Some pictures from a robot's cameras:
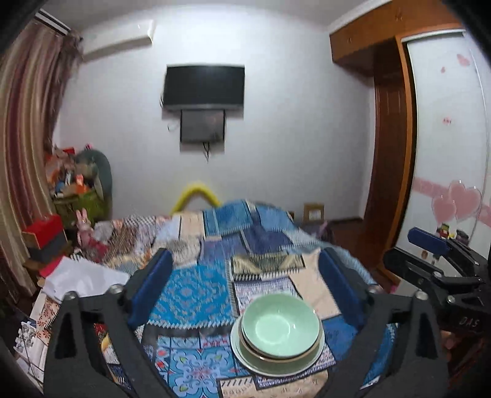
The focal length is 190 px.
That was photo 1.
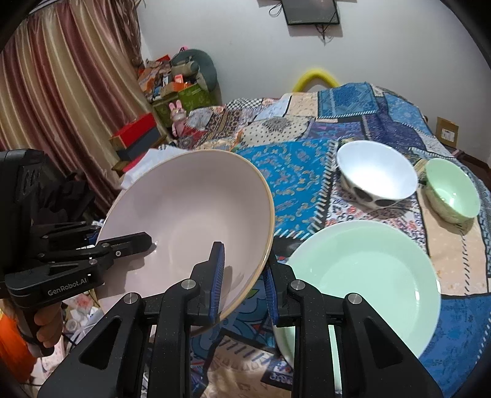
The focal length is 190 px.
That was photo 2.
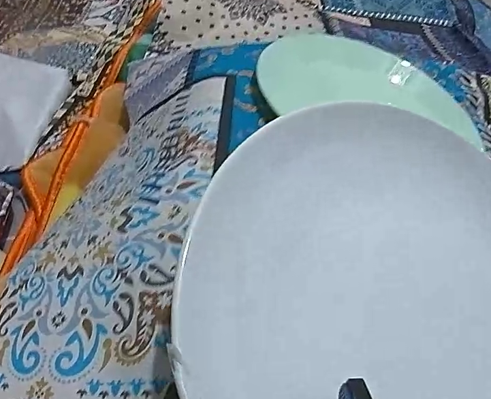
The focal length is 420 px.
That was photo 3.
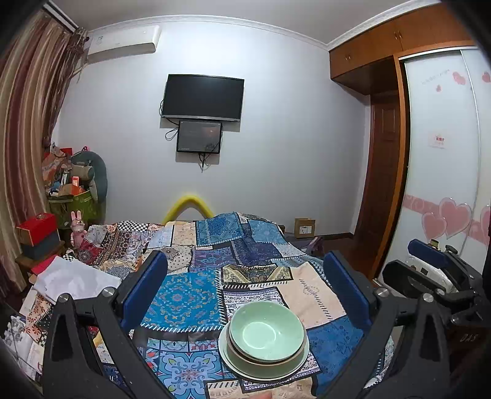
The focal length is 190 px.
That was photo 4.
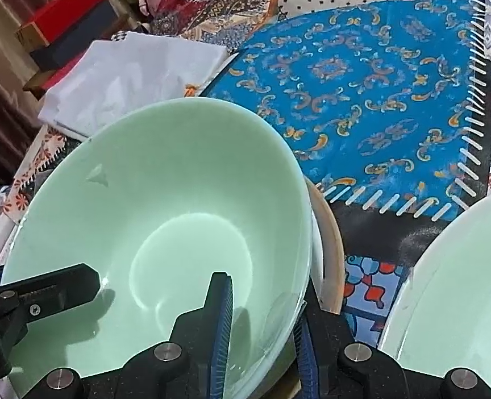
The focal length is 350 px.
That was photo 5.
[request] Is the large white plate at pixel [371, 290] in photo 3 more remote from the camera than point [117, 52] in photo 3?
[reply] nope
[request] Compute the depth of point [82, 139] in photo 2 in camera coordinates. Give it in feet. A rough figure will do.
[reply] 3
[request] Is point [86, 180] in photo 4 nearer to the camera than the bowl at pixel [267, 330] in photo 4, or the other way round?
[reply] bowl at pixel [267, 330] in photo 4
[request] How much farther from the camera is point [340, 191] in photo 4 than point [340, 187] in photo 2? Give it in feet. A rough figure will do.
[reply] 6
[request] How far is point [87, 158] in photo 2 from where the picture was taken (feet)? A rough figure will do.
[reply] 4
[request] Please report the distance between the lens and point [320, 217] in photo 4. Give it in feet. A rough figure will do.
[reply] 7
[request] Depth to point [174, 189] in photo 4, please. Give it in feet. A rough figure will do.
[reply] 6
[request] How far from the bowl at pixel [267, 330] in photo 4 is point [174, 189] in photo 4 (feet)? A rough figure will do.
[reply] 5
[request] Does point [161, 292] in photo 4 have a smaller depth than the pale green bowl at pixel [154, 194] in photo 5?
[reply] nope
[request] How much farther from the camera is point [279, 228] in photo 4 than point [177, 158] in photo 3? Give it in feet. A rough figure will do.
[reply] 3
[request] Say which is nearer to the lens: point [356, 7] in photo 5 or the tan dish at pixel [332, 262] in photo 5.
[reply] tan dish at pixel [332, 262] in photo 5
